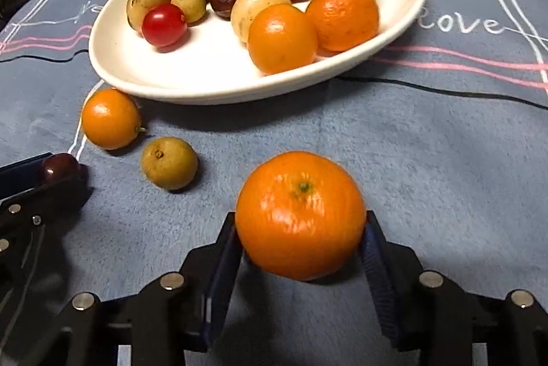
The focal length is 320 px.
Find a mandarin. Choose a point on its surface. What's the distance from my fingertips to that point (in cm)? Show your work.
Where the fingertips would meet: pixel (305, 227), depth ≈ 12.9 cm
Mandarin: pixel (300, 209), depth ≈ 9.3 cm
Ahead = object depth - fingertip depth = 9.3 - 12.9 = -3.6 cm
Right of the fingertips ≈ -0.2 cm
Down from the fingertips ≈ -1.6 cm
Distance = sqrt(ahead^2 + right^2 + down^2) = sqrt((-3.6)^2 + (-0.2)^2 + (-1.6)^2) = 3.9 cm
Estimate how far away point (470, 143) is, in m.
0.14
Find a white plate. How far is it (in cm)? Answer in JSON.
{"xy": [211, 69], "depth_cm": 18.9}
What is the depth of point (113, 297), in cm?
11.5
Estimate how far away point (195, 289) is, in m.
0.07
